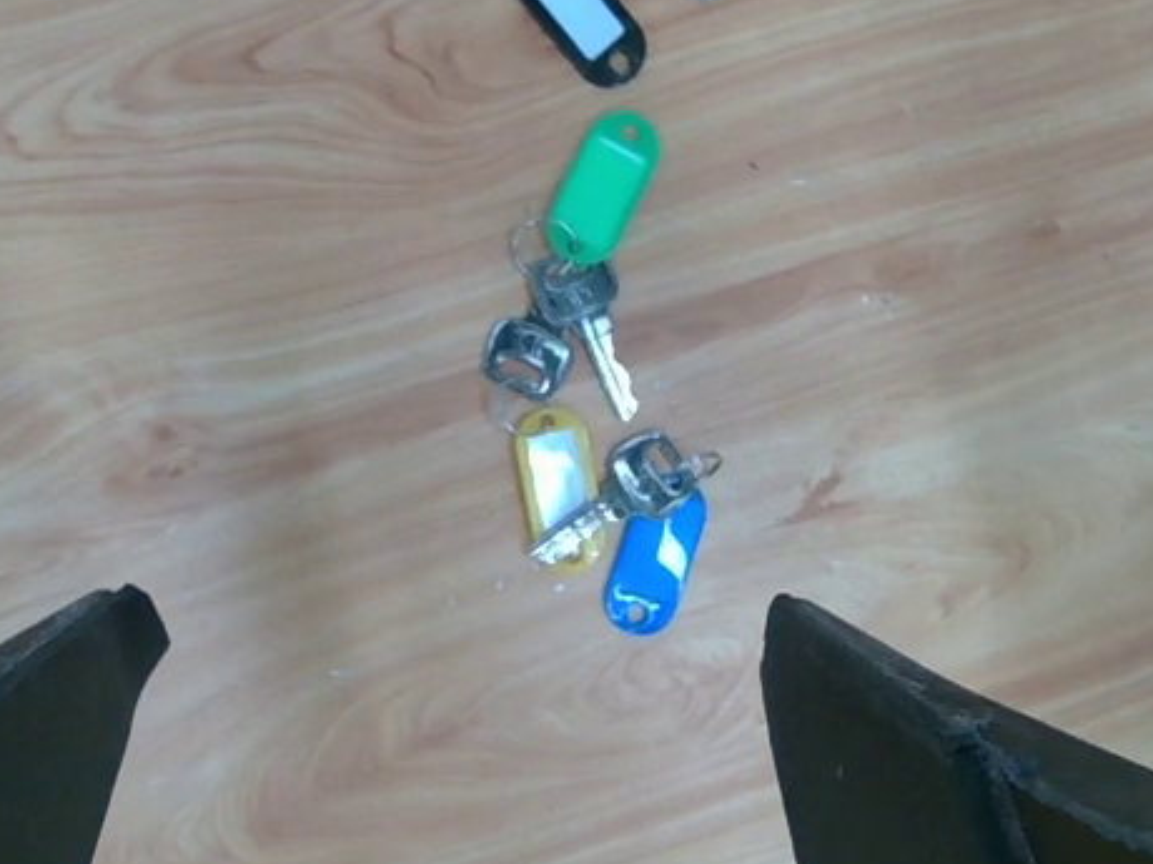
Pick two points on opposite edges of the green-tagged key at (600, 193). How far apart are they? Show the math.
Real size ~ 4.9 cm
Edges: (567, 260), (640, 114)
Size in pixels = sqrt((640 - 567)**2 + (260 - 114)**2) = 163 px
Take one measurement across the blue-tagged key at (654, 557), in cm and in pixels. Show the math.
Real size ~ 4.0 cm
Edges: (629, 634), (672, 506)
Size in pixels = sqrt((672 - 629)**2 + (634 - 506)**2) = 135 px
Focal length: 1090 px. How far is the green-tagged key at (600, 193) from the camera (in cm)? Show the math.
Depth = focal length * real size / size in pixels = 1090 * 4.9 / 163 = 32.8 cm
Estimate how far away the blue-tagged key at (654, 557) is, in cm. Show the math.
Depth = focal length * real size / size in pixels = 1090 * 4.0 / 135 = 32.3 cm
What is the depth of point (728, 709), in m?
0.327
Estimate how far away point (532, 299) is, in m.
0.317
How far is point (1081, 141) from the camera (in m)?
0.335
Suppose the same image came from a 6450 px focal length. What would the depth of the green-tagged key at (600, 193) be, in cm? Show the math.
Depth = focal length * real size / size in pixels = 6450 * 4.9 / 163 = 193.9 cm
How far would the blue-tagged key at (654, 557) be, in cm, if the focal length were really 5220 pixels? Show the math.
Depth = focal length * real size / size in pixels = 5220 * 4.0 / 135 = 154.7 cm
